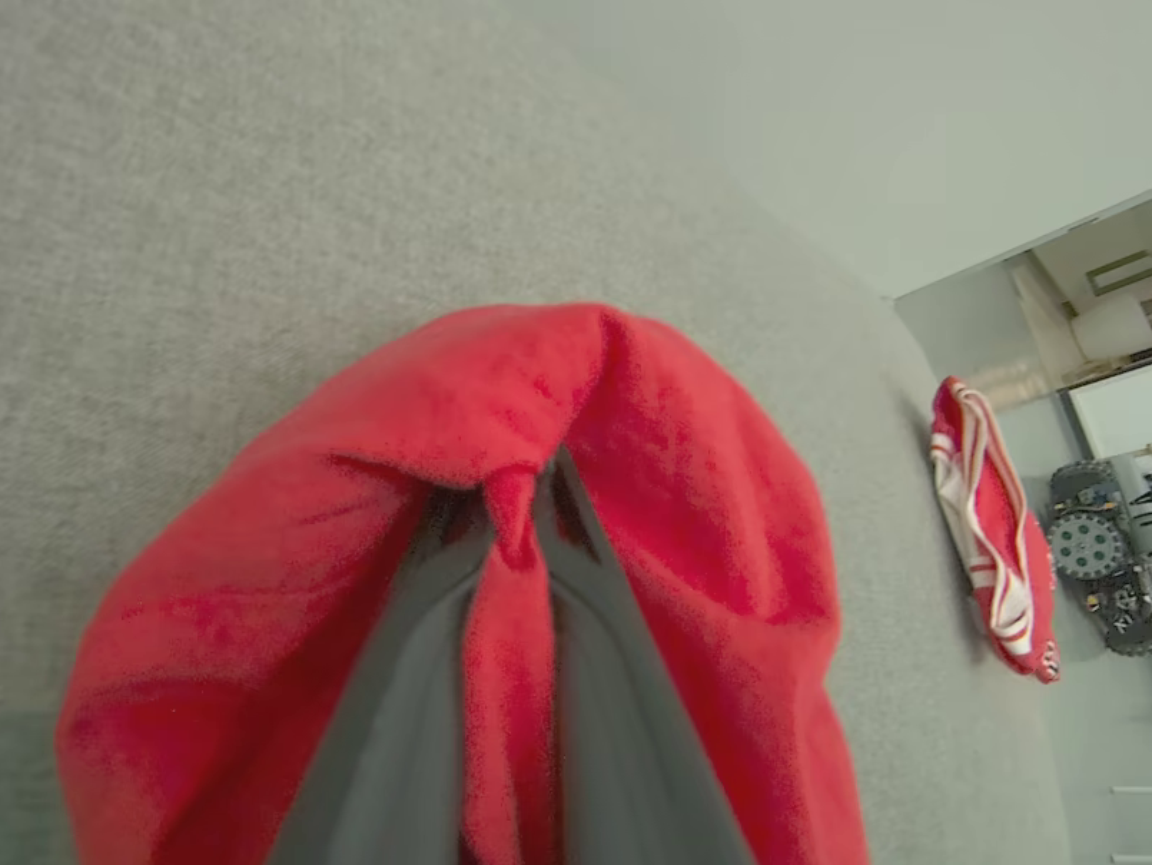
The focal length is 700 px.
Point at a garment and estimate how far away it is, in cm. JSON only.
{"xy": [993, 524], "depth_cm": 42.0}
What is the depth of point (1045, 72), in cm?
66.4
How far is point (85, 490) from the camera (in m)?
0.118
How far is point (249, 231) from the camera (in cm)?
15.6
